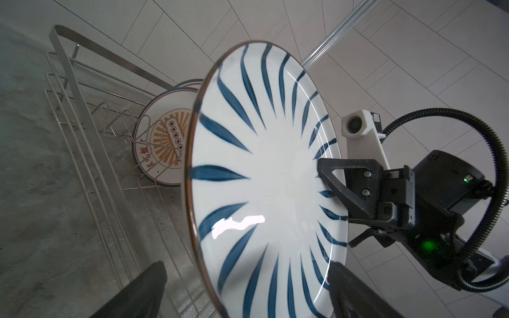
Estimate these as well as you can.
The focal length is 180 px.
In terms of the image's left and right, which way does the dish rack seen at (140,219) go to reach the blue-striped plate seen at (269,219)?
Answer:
Right.
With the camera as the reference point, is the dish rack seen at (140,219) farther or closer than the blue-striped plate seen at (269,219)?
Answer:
Farther.
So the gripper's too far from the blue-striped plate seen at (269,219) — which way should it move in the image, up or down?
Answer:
Up.
